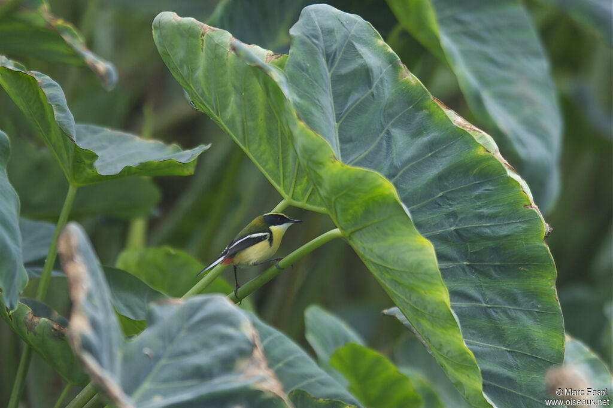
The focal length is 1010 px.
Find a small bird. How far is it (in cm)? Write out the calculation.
Location: (255, 243)
Opposite edges: (196, 275), (289, 218)
Size in the image = √((289 − 196)² + (275 − 218)²) = 109 px
Real size ≈ 10.8 cm
Distance = focal length × real size / size in the image = 1010 × 10.8 / 109 = 100.1 cm
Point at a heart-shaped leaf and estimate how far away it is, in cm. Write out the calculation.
Location: (417, 174)
Opposite edges: (172, 15), (558, 361)
Size in the image = √((558 − 172)² + (361 − 15)²) = 518 px
Real size ≈ 45.4 cm
Distance = focal length × real size / size in the image = 1010 × 45.4 / 518 = 88.5 cm
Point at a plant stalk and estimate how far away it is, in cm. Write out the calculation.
Location: (54, 244)
Opposite edges: (39, 300), (72, 184)
Size in the image = √((72 − 39)² + (300 − 184)²) = 121 px
Real size ≈ 11.3 cm
Distance = focal length × real size / size in the image = 1010 × 11.3 / 121 = 94.3 cm
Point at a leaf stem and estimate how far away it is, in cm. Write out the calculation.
Location: (284, 264)
Opposite edges: (230, 299), (337, 229)
Size in the image = √((337 − 230)² + (299 − 229)²) = 128 px
Real size ≈ 11.0 cm
Distance = focal length × real size / size in the image = 1010 × 11.0 / 128 = 86.8 cm
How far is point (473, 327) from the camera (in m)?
0.901
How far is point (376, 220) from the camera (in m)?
0.809
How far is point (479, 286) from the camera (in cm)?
89.7
